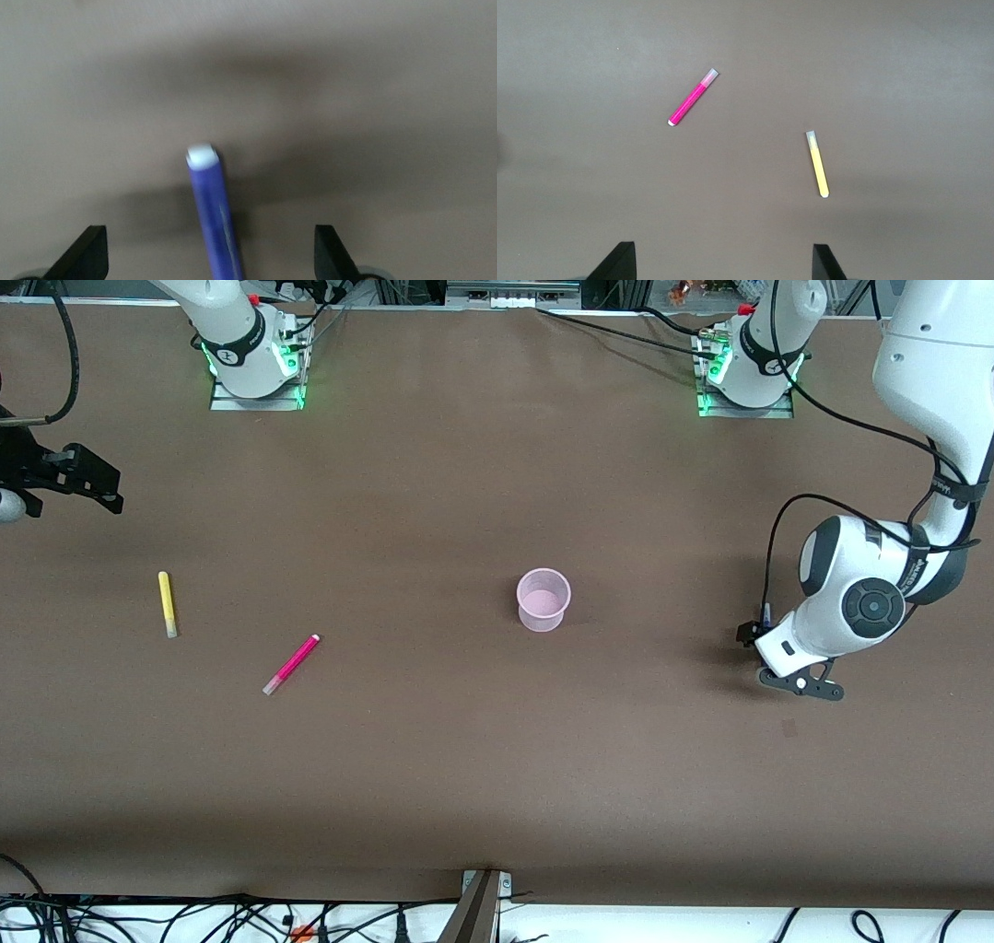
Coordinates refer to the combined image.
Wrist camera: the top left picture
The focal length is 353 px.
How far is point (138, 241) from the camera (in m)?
0.19
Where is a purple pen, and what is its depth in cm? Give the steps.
Location: (217, 228)
Opposite edges: (202, 234), (233, 227)
Apparent size = √((233 - 202)² + (234 - 227)²) = 32 px
Actual size ≈ 1.6 cm
Distance from the camera = focal length × actual size / apparent size = 353 × 1.6 / 32 = 17.7 cm
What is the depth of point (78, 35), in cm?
16.7
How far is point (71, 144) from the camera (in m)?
0.18
